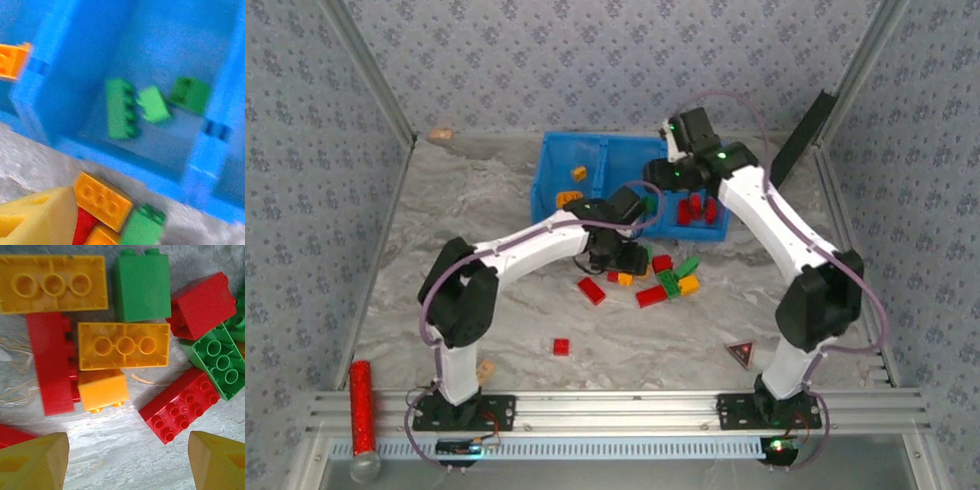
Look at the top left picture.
Operator: Determine the lateral and vertical displacement of the end effector required to align it with the blue tray at 243,29 in the gripper's own frame.
Robot: To point right at the blue tray at 243,29, I need to shift 6.3 centimetres to the right and 2.7 centimetres up.
Operator: Quick check: fingertips to the blue tray at 243,29, along the approach axis, how far?
Robot: The fingertips would draw level with the blue tray at 243,29 after a forward move of 13.7 centimetres.
